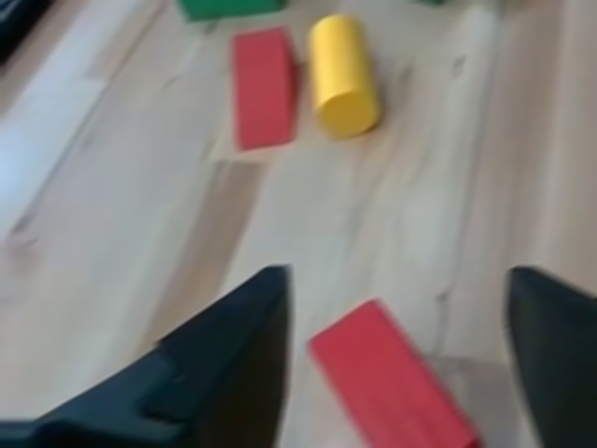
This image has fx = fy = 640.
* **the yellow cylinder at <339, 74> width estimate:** 0.030m
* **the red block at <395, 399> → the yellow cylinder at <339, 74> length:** 0.160m
